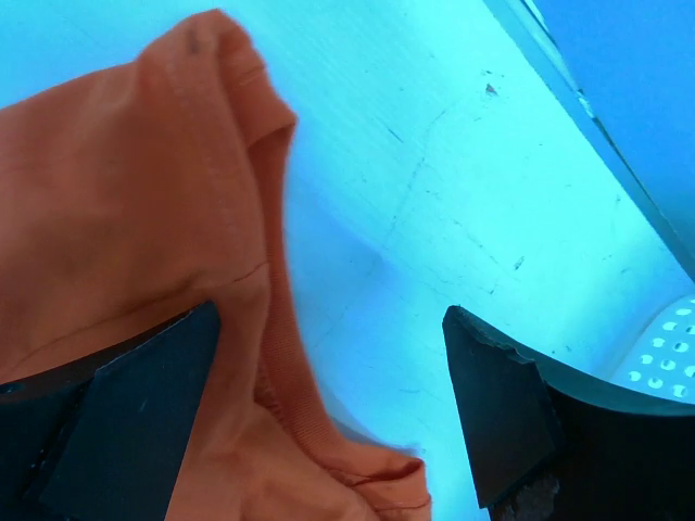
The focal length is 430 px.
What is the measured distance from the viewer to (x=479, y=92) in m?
0.178

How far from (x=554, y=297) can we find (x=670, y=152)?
0.092m

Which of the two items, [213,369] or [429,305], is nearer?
[213,369]

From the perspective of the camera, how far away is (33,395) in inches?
2.70

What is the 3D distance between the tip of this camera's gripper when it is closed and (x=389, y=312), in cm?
4.5

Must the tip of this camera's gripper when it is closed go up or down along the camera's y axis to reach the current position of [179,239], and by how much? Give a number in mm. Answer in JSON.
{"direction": "up", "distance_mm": 26}

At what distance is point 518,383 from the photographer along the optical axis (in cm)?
8.9

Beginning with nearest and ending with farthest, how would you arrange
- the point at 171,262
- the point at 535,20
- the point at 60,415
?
1. the point at 60,415
2. the point at 171,262
3. the point at 535,20

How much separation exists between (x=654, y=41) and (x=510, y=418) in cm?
17.8

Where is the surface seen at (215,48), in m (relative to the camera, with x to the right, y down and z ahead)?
(-0.041, -0.068, 0.130)

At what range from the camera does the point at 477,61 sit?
0.175m

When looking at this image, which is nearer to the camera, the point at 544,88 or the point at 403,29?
the point at 403,29

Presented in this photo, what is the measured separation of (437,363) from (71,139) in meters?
0.168

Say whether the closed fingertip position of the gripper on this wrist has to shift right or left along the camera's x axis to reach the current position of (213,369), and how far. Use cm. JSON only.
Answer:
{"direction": "left", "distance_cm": 4.1}

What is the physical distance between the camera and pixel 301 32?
0.150 m

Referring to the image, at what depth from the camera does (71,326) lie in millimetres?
130

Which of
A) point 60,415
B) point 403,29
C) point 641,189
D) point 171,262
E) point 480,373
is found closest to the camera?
point 60,415

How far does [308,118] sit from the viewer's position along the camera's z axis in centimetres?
15.7

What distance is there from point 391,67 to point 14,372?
0.164 metres

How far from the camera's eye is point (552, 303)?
0.218 metres

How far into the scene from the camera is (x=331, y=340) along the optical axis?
0.592 ft

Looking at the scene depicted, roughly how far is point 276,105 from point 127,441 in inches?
4.38

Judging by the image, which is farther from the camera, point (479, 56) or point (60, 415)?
point (479, 56)

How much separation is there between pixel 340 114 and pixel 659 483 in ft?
0.470

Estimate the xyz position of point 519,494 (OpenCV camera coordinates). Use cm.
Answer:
(3.6, 4.8, 8.8)

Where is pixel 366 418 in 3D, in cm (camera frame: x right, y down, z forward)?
(0.9, 6.9, 19.5)

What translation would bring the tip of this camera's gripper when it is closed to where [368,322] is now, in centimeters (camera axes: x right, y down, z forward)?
(1.5, 0.8, 3.5)
